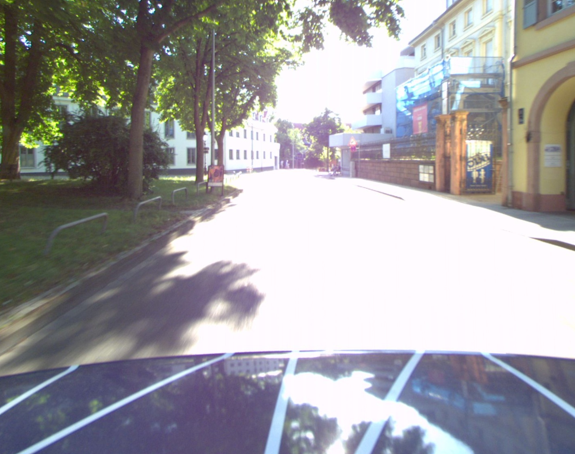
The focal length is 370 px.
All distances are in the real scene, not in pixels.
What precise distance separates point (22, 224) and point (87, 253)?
9.97 ft

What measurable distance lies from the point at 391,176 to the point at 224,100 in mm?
12610

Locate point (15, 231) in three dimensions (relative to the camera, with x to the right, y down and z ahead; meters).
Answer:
(-5.36, 0.02, 7.51)

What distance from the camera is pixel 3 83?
18.6 m

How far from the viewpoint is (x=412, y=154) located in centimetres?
1975

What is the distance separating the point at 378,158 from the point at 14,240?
23292 mm

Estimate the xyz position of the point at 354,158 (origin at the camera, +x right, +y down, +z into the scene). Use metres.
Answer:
(6.36, -6.63, 34.12)

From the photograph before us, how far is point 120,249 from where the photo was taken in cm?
666

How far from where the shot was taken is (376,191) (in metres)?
19.5

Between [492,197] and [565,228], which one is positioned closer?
[565,228]

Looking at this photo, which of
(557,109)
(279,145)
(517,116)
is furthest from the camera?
(279,145)

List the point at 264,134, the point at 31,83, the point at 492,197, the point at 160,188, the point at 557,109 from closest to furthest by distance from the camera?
the point at 557,109
the point at 492,197
the point at 160,188
the point at 31,83
the point at 264,134

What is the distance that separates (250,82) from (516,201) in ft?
64.4

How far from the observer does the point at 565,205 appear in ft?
34.3

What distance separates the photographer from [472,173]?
1496 cm

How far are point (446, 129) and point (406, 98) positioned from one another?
11.8 m

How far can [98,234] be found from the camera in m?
7.54

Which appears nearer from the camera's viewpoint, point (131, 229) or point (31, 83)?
point (131, 229)

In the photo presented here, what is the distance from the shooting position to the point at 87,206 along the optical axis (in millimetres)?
10873

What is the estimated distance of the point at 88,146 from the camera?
11803 millimetres

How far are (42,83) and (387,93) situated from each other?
34768 millimetres

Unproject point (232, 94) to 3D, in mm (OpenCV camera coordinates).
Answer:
(-3972, -9614, 25514)
